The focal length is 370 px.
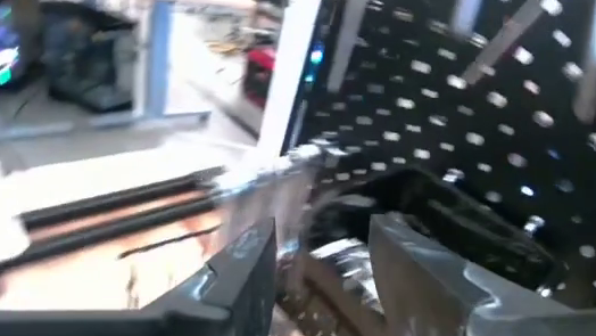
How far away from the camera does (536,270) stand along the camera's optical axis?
198mm

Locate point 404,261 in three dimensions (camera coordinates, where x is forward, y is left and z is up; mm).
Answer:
(82, -23, -21)

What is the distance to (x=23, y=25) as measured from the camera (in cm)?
202.4

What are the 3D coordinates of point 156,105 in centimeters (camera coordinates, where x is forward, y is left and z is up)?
(215.1, 84.0, 37.0)

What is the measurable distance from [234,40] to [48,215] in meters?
3.898

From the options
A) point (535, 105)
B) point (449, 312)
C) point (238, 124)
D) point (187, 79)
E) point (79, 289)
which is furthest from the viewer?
point (187, 79)

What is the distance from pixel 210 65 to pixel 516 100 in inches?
130.92

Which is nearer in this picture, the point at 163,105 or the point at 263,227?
the point at 263,227

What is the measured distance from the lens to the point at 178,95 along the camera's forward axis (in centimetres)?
253.8

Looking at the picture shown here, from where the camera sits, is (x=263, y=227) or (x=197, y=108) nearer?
(x=263, y=227)

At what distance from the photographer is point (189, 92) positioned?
2.640 meters

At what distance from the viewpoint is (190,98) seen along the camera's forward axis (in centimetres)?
256.6

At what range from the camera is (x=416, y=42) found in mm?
238

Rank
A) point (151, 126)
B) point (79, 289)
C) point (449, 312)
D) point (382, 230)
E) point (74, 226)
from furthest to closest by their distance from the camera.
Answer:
point (151, 126) > point (74, 226) > point (79, 289) > point (382, 230) > point (449, 312)

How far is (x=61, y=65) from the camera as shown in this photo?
208.1 cm

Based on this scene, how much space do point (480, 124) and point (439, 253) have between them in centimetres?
16.6

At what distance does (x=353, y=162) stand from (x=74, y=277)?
33.8 cm

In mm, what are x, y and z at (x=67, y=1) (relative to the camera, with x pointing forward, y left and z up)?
(1987, 1277, 920)

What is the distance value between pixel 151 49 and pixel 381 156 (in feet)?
6.464

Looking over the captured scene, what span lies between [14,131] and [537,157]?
7.111ft

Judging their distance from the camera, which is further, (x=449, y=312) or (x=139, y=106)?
(x=139, y=106)

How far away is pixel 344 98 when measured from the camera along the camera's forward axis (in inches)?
11.16

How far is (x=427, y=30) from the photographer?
0.233m
